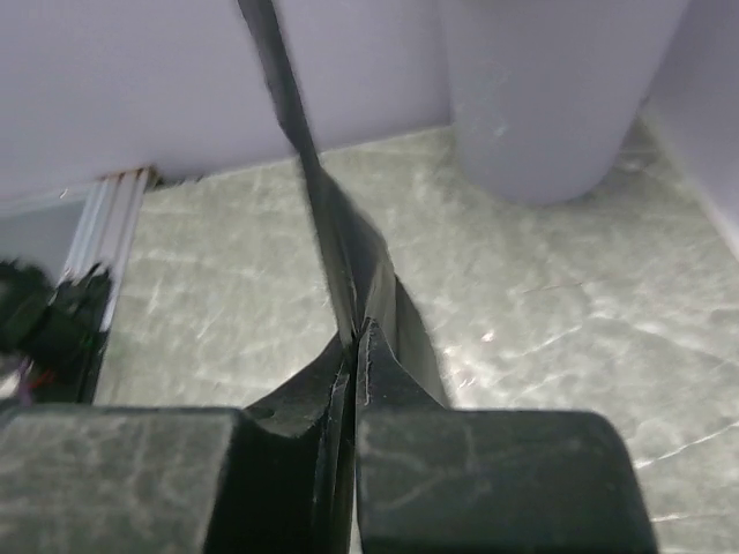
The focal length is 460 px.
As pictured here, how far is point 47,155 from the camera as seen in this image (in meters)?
0.658

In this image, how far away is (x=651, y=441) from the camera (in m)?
0.387

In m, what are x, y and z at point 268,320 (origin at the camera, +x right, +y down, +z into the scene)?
(-0.124, 0.052, 0.516)

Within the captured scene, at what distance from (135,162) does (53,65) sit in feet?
0.529

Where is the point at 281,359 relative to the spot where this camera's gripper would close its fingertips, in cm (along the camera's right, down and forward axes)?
(-9.8, 7.2, 33.7)

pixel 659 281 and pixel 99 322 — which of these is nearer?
pixel 659 281

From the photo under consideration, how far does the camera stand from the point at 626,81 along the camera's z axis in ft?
1.340

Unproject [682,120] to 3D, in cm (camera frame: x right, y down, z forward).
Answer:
(37.2, -18.8, 54.7)

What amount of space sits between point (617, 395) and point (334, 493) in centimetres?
42.3

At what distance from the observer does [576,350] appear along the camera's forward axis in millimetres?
441

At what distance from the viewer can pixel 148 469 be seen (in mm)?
31

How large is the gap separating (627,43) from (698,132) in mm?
238

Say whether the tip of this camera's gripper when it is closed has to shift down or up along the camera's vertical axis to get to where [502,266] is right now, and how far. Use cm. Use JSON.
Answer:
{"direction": "up", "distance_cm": 2.8}

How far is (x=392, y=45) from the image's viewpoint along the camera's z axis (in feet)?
1.891

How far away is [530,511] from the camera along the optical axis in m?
0.029

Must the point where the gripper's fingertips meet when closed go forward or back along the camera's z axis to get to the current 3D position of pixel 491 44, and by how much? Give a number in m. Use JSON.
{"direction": "forward", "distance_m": 0.237}

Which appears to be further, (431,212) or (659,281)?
(431,212)

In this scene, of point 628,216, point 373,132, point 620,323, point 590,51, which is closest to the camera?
point 590,51

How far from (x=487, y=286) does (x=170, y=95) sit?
483mm

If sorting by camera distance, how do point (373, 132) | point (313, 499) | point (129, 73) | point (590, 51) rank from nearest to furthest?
point (313, 499) < point (590, 51) < point (129, 73) < point (373, 132)

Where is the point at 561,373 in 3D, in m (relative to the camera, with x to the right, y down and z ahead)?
(0.175, 0.094, 0.431)

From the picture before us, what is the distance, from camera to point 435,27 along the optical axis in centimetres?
56.3

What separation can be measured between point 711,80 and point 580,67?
23.3cm

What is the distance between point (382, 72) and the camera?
60.4 cm

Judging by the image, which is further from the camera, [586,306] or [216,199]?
[216,199]

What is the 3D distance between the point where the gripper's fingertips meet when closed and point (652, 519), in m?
0.352

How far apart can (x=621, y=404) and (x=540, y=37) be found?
32.3cm
